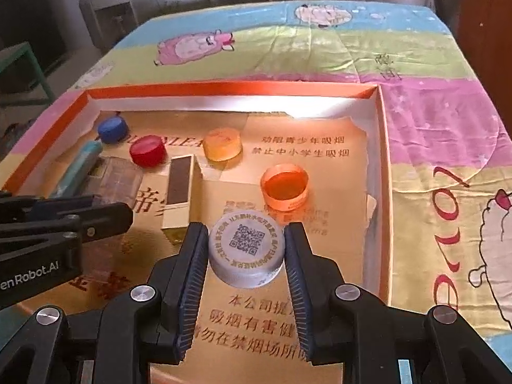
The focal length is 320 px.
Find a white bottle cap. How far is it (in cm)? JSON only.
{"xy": [247, 246], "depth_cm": 11.5}
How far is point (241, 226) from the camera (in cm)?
12.0
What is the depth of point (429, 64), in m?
0.314
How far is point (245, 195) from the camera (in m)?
0.211
